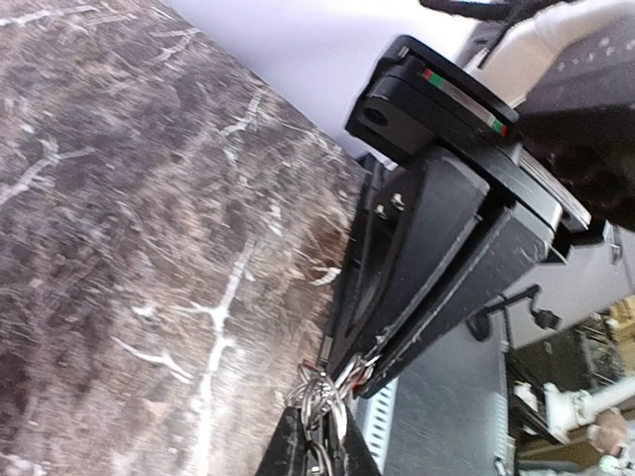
### Could you estimate how far pixel (226, 312) is from the camera (cm)? Just the number.
30.3

### From this vantage point, how far off is pixel (170, 235) (cm)? Just the number.
30.2

### how far is it pixel (170, 235) to pixel (230, 235)
Measure in cm. Just the number.
6.8

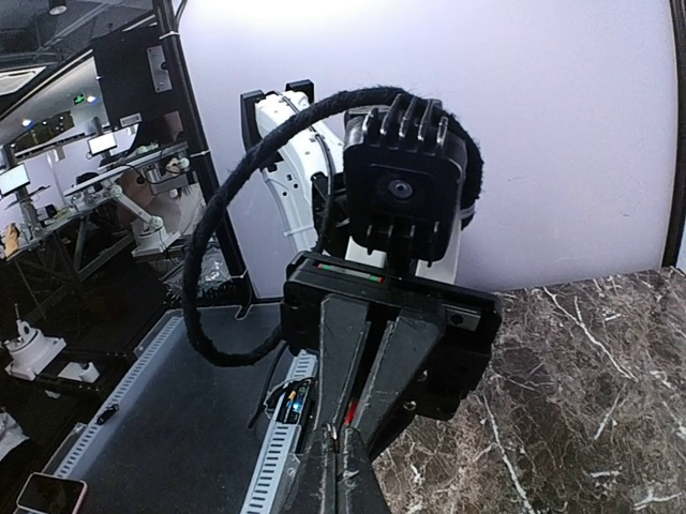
### Could you estimate how far pixel (220, 452) is from the camera (cm)? Just the number.
46.0

### From this vantage point, how far off is pixel (375, 483) (cm)? Just the number.
6.6

### how far is it pixel (375, 483) to pixel (254, 471)
Measure in cm. Just the number.
44.5

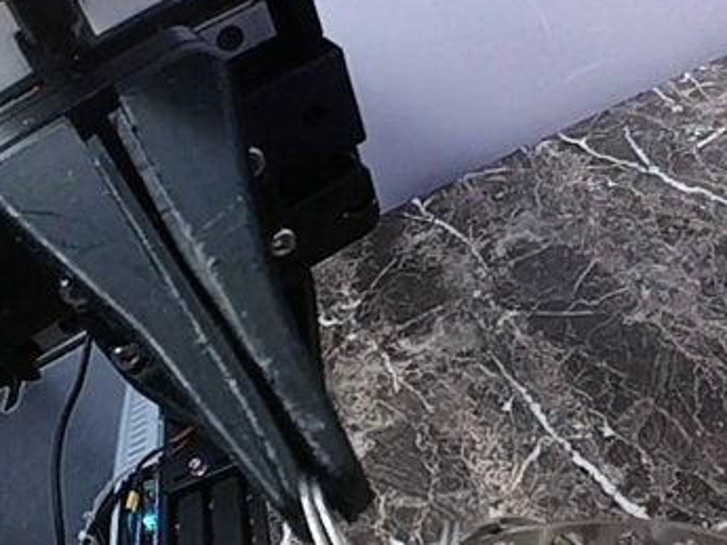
### Could you estimate how far pixel (304, 390) is from the camera (cm)? Just the number.
9.6

### From this vantage point, how far off is pixel (407, 360) (cm)? Just the number.
52.0

### how far is it pixel (407, 360) to pixel (584, 297)
Measure in cm. Just the number.
13.5

